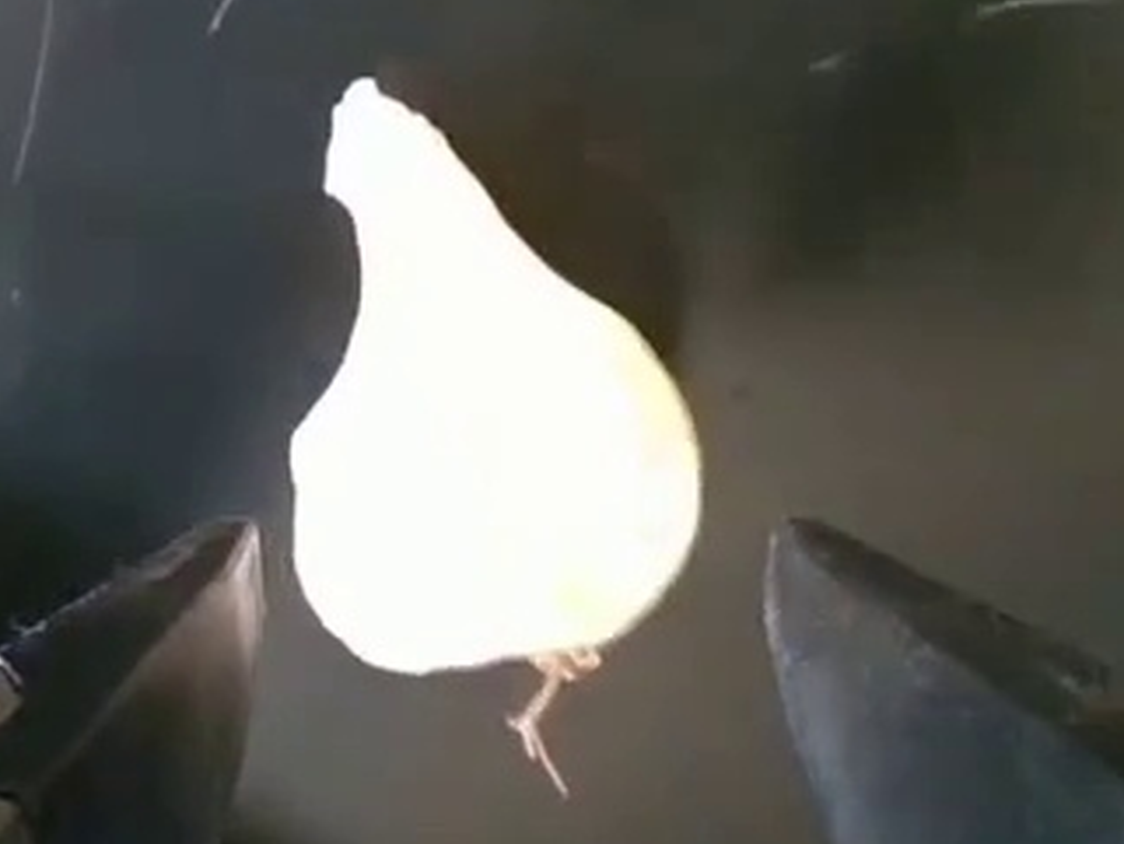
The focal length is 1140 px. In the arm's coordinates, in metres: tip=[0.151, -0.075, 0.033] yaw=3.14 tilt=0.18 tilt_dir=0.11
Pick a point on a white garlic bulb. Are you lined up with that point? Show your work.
White garlic bulb: pixel (488, 425)
Spot straight below the gripper: (531, 568)
Error right in the image ≈ -0.006 m
Error up in the image ≈ 0.012 m
Image right, in the arm's axes = (cos(yaw), sin(yaw)) = (cos(3.14), sin(3.14)) = (-1.000, 0.002)
Image up, in the arm's axes = (-sin(yaw), cos(yaw)) = (-0.002, -1.000)
Move = error right · image right + error up · image up = -0.006 · (-1.000, 0.002) + 0.012 · (-0.002, -1.000) = (0.006, -0.012) m
Target = tip + move = (0.151, -0.075) + (0.006, -0.012) = (0.157, -0.087) m
Length of the move = √(0.006² + (-0.012)²) = 0.013 m
Lined up (within 0.02 m)? 0.013 < 0.02, so yes
